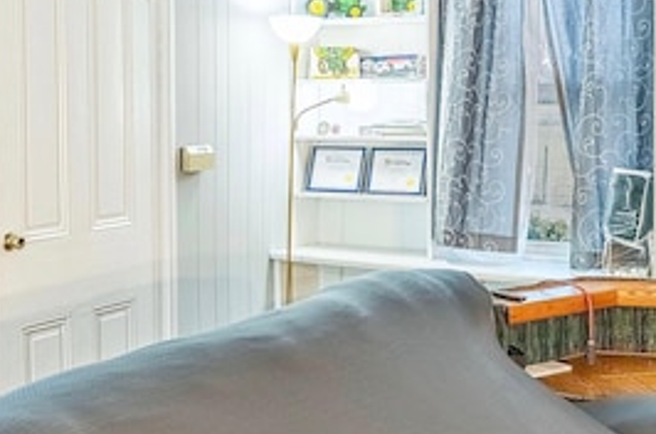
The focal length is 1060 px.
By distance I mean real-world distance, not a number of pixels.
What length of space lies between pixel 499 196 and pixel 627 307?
2.90 feet

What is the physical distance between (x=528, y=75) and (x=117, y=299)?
1854 millimetres

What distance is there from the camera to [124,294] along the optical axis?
12.9 ft

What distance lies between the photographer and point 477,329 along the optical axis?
2.29 m

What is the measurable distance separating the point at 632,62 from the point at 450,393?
2.50 metres

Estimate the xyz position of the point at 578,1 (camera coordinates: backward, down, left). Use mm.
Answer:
(-4169, -856, -990)

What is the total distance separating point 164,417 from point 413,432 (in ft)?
1.68

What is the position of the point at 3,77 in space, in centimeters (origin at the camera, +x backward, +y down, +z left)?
(-332, -45, 104)

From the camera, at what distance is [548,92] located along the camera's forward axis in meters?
4.27

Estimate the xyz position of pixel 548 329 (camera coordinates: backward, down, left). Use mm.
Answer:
(-3491, 359, -712)

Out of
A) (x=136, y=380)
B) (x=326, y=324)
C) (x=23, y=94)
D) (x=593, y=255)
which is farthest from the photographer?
(x=593, y=255)

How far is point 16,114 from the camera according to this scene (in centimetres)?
339

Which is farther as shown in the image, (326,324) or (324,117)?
(324,117)

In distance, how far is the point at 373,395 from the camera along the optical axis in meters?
1.80

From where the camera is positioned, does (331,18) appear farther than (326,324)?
Yes

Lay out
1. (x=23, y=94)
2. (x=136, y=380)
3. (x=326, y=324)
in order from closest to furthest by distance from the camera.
(x=136, y=380) → (x=326, y=324) → (x=23, y=94)

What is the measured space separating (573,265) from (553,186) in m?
0.32

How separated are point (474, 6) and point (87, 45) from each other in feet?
5.27

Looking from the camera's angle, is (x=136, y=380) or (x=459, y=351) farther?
(x=459, y=351)

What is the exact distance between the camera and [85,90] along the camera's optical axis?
145 inches

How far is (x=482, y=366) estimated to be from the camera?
2.14 m

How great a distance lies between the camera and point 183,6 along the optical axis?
4.13m

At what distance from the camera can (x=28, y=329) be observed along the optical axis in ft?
11.5
